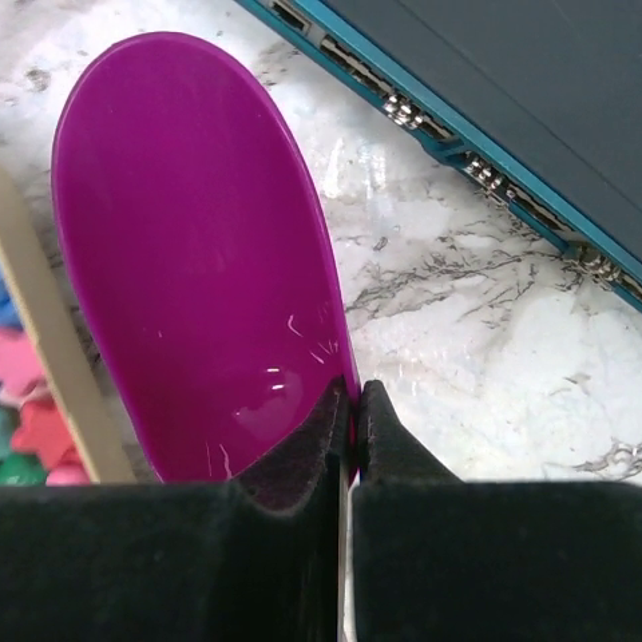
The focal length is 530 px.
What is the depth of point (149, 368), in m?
0.135
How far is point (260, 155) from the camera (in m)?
0.111
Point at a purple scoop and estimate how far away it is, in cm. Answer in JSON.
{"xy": [193, 230], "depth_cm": 12.4}
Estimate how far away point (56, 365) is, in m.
0.165
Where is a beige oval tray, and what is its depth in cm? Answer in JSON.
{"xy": [14, 241], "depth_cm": 16.0}
